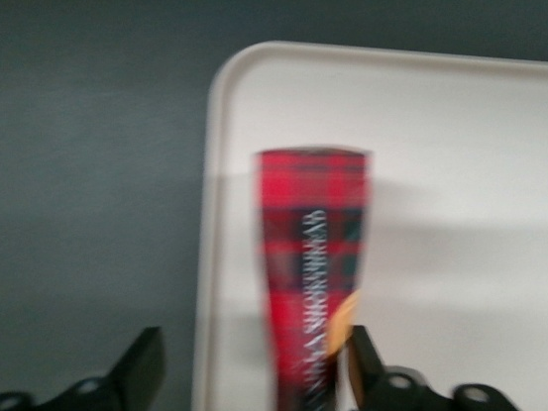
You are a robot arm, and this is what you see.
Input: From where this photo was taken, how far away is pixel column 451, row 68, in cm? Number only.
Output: 23.2
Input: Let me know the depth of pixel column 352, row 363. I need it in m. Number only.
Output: 0.136
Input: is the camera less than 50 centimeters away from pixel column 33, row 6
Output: Yes.
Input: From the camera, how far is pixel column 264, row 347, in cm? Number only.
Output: 24.2
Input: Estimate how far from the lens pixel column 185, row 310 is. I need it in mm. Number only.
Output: 241
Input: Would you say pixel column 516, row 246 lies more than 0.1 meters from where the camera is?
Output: Yes.
